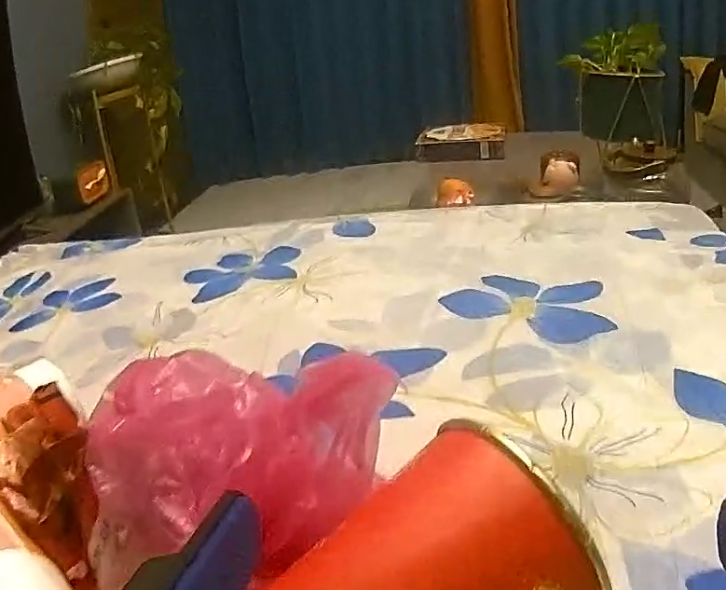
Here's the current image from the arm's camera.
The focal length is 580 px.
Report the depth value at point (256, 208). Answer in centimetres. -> 278 centimetres, roughly.
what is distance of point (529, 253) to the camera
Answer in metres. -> Its depth is about 0.40 metres.
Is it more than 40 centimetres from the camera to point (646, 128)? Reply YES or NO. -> YES
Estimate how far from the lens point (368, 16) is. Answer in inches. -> The camera is 111 inches from point (368, 16).
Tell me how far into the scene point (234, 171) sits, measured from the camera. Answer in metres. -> I'd say 3.31 metres.
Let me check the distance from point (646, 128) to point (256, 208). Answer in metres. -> roughly 2.05 metres
